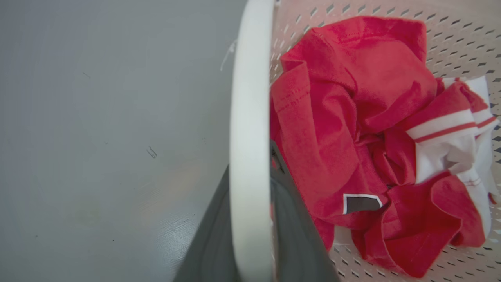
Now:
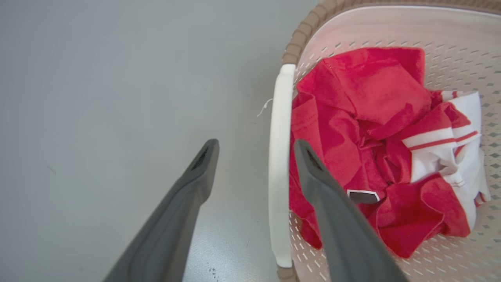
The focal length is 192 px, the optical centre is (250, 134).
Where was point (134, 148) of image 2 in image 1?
[149, 56]
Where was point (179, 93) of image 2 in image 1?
[181, 22]
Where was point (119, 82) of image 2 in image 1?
[140, 13]
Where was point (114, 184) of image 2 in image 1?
[133, 80]
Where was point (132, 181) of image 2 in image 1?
[146, 78]
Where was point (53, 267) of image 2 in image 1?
[81, 141]
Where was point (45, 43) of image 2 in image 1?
out of view
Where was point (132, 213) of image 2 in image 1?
[146, 100]
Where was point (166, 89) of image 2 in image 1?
[173, 19]
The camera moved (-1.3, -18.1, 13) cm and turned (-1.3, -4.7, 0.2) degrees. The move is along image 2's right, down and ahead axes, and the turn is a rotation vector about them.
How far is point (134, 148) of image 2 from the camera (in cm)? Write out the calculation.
Match in image 1: (149, 56)
Lens distortion: small
Without the rotation = (149, 56) rotated by (1.3, 4.7, -0.2) degrees = (167, 54)
Parallax in y = 54 - 148 = -94 px
Pixels from centre = 54 - 134 = -80 px
Depth = (focal length * move down - pixels from centre * move ahead) / parallax = (192 * (-18.1) - (-80) * 13) / (-94) = (-3475.2 - (-1040)) / (-94) = -2435.2 / (-94) = 25.9 cm
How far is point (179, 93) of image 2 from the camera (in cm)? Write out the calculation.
Match in image 1: (181, 22)
Lens distortion: small
Without the rotation = (181, 22) rotated by (1.3, 4.7, -0.2) degrees = (197, 19)
Parallax in y = 19 - 93 = -74 px
Pixels from centre = 19 - 134 = -115 px
Depth = (focal length * move down - pixels from centre * move ahead) / parallax = (192 * (-18.1) - (-115) * 13) / (-74) = (-3475.2 - (-1495)) / (-74) = -1980.2 / (-74) = 26.8 cm
